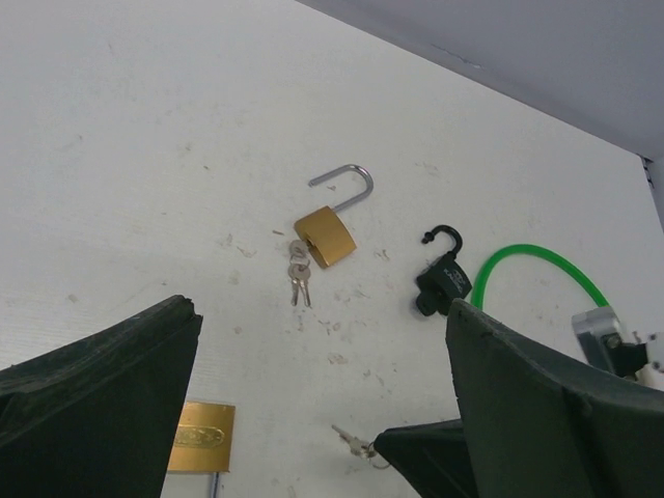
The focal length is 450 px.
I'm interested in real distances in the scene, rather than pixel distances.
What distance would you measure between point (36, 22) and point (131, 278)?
0.280m

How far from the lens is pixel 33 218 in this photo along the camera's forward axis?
1.217 ft

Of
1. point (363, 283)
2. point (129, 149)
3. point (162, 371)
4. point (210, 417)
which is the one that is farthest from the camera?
point (363, 283)

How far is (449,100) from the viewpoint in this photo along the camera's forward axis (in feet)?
2.199

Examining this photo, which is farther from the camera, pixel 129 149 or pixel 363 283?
pixel 363 283

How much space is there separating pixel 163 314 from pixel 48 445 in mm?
51

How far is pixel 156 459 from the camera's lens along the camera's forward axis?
0.378 ft

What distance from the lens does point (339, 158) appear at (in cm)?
53.6

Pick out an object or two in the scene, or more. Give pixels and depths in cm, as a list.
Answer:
- padlock [327, 239]: 46.7 cm

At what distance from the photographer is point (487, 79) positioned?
741 mm

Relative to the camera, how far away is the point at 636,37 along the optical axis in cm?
66.2

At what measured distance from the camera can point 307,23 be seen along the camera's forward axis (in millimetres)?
602

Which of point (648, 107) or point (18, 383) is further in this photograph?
point (648, 107)

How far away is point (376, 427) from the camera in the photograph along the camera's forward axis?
0.427 metres

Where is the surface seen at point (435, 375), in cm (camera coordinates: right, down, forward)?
(11.0, 13.5, 47.7)

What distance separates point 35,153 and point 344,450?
38.2 centimetres

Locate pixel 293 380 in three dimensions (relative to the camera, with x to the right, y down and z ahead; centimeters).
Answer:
(-3.6, 12.1, 41.1)

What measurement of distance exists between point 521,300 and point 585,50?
0.416 metres
